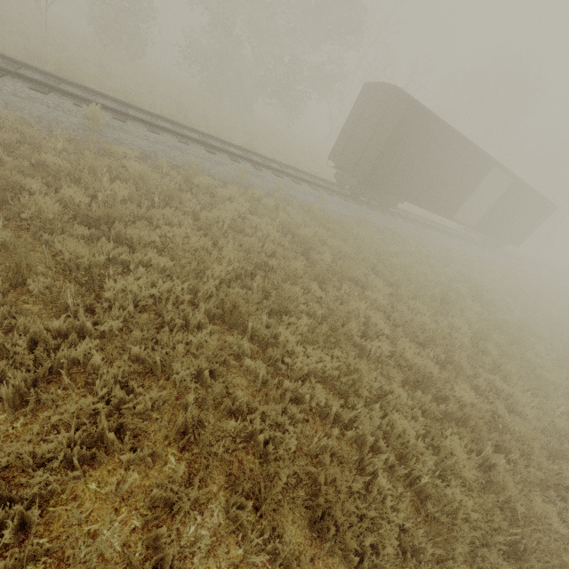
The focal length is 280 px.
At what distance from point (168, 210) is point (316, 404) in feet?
16.3

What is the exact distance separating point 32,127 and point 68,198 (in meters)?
3.79

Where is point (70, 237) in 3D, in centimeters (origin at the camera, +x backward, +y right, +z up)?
(-452, -340, 74)

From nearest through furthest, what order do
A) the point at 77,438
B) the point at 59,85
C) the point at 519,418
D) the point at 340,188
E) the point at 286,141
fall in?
1. the point at 77,438
2. the point at 519,418
3. the point at 59,85
4. the point at 340,188
5. the point at 286,141

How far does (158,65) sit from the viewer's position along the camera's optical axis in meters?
29.5

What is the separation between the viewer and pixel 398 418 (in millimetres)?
4504

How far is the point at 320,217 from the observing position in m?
11.0

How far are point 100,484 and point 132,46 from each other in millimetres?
27826

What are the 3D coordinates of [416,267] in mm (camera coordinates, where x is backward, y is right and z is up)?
(-11656, 5409, 710)

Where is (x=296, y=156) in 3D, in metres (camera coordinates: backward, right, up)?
(-20.48, 0.86, 9.25)

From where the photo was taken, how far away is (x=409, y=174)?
13898mm

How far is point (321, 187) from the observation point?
544 inches

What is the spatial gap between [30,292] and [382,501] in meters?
5.43

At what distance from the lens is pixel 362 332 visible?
20.9 feet

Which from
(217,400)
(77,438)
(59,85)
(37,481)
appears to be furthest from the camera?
(59,85)

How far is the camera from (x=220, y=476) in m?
3.15

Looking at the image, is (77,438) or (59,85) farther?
(59,85)

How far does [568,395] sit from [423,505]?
24.6ft

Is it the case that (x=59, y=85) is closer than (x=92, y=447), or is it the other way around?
(x=92, y=447)

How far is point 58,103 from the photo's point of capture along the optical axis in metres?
8.09

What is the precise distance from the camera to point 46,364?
311 cm

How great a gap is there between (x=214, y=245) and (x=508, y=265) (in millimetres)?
25535

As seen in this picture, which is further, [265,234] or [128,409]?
[265,234]
